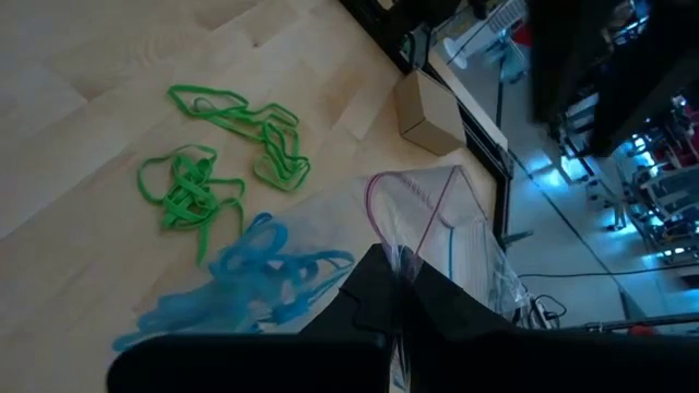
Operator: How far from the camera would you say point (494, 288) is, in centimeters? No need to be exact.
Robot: 53cm.
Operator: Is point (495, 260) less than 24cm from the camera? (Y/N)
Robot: N.
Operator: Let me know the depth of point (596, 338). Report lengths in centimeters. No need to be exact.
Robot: 3cm.
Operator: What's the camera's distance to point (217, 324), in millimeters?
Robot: 275mm.
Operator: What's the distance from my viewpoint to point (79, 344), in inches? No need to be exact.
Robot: 9in.
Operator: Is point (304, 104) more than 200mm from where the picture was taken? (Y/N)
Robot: Y.
